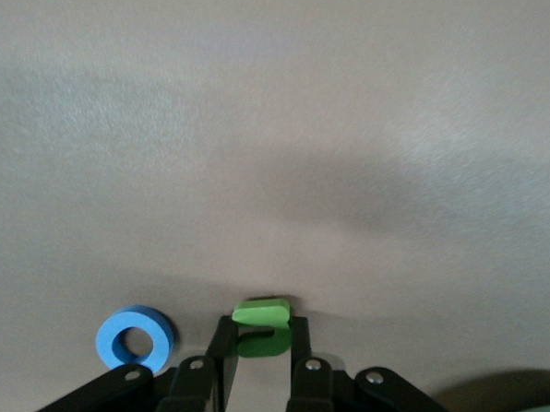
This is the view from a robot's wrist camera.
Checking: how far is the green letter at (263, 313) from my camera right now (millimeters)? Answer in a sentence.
The camera is 152 millimeters from the green letter at (263, 313).
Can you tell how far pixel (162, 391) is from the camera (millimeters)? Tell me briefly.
110 millimeters, roughly.
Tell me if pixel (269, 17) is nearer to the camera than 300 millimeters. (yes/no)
Yes
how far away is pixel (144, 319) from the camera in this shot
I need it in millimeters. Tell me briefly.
Approximately 156 millimeters.
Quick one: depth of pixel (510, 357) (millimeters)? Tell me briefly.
About 162 millimeters from the camera.
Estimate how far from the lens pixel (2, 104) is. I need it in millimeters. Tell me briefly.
Estimated at 149 millimeters.
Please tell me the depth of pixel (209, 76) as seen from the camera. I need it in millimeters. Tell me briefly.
Maybe 146 millimeters.
